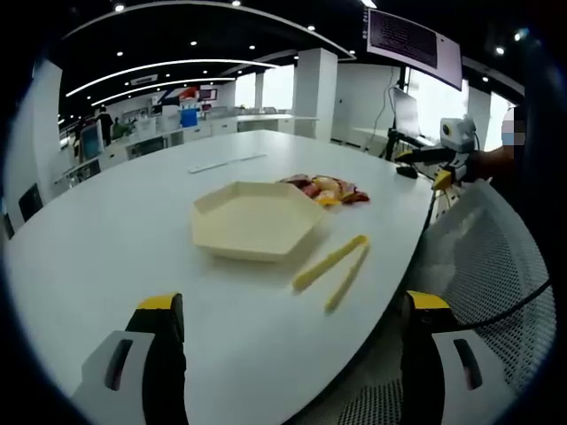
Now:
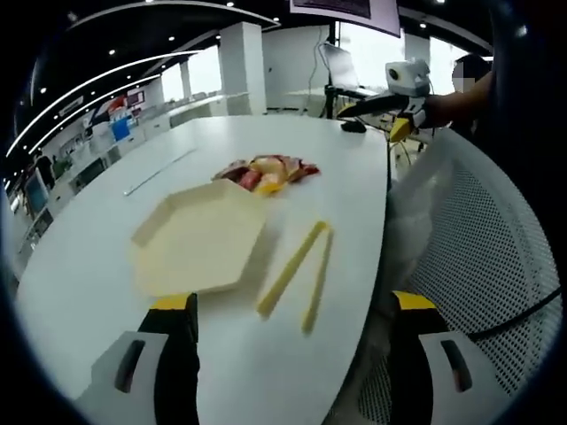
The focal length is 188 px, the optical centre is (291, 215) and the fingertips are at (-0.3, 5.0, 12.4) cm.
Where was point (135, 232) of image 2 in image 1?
[198, 199]
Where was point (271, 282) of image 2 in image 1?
[309, 267]
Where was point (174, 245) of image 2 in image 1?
[232, 220]
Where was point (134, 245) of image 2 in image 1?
[195, 210]
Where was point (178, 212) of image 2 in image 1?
[241, 197]
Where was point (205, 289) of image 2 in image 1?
[253, 254]
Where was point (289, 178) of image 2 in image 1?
[343, 199]
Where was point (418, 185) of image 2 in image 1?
[450, 225]
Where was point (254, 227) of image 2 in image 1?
[305, 226]
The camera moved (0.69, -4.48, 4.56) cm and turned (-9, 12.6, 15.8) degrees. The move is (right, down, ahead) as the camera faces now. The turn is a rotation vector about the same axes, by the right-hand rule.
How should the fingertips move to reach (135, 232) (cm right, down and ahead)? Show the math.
In image 1: (198, 199)
Lens distortion: too large to triangulate
Estimated depth ≈ 20.9 cm
Right of the camera ≈ -23.5 cm
Down from the camera ≈ 2.6 cm
From the fingertips = (right, down, depth) - fingertips = (-23.5, 2.6, 20.9) - (-0.3, 5.0, 12.4) = (-23.2, -2.4, 8.5) cm
Is that point where the fingertips would close? no
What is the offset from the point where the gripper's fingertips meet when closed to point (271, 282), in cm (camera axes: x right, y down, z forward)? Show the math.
In image 1: (309, 267)
Lens distortion: small
Without the rotation = (309, 267) rotated by (9, -12.6, -15.8) degrees = (277, 235)
Parallax in y = 235 - 282 = -47 px
Pixels from centre = 235 - 215 = 20 px
Depth = (focal length × move down - pixels from centre × move ahead) / parallax = (188 × (-4.48) - 20 × 4.56) / (-47) = (-842.24 - 91.2) / (-47) = -933.44 / (-47) = 19.9 cm
Right of the camera ≈ -2.2 cm
Down from the camera ≈ 7.4 cm
From the fingertips = (right, down, depth) - fingertips = (-2.2, 7.4, 19.9) - (-0.3, 5.0, 12.4) = (-1.9, 2.4, 7.5) cm
Is that point where the fingertips would close? no
